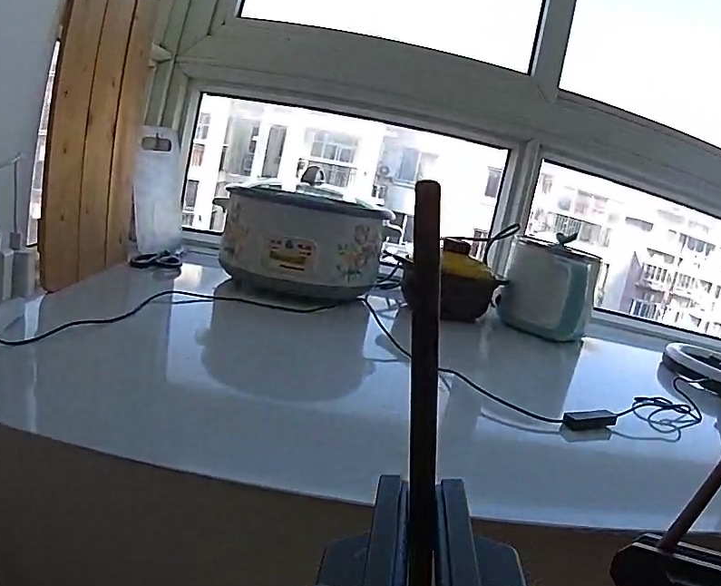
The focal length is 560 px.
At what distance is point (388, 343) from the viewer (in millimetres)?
685

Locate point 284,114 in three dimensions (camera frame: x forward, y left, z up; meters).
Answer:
(1.035, 0.149, 0.342)

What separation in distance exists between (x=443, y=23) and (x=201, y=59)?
17.80 inches

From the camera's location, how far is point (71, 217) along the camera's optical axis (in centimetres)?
66.7

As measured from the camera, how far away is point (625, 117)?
3.262 feet

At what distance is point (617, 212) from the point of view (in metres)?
1.065

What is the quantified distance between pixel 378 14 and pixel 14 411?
0.912m

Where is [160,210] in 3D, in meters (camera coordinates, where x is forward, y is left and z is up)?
(0.959, 0.360, 0.152)

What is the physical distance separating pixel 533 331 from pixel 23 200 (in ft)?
2.481

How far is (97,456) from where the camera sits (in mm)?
337

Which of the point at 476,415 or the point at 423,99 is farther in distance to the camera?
the point at 423,99

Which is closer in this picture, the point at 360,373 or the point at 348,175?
the point at 360,373

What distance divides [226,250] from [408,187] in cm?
40.6

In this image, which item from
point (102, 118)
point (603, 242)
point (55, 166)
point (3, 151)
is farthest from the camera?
point (603, 242)

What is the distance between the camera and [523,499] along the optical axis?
0.375m

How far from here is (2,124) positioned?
0.491 metres

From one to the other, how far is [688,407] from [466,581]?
0.711 metres

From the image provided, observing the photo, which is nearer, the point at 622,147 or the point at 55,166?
the point at 55,166

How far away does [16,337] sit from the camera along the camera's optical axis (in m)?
0.482

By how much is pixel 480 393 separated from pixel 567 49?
763 mm

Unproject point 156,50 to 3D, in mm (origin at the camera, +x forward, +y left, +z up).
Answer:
(877, 363, 430)

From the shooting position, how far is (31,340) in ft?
1.577

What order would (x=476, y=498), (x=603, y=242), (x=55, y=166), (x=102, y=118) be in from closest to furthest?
(x=476, y=498) → (x=55, y=166) → (x=102, y=118) → (x=603, y=242)
